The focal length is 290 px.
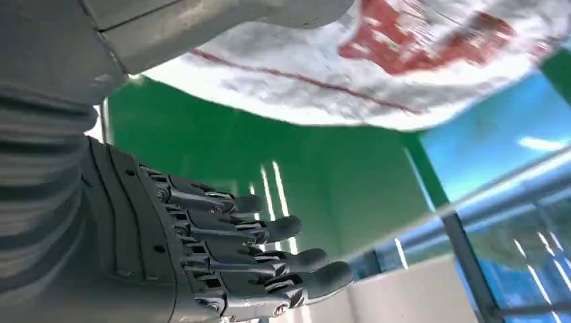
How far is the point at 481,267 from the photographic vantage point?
2719mm

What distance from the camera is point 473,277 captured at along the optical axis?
2.688 m

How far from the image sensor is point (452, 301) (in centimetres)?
272.1

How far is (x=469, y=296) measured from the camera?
105.36 inches

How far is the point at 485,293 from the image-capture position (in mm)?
2600

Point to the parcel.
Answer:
(377, 75)
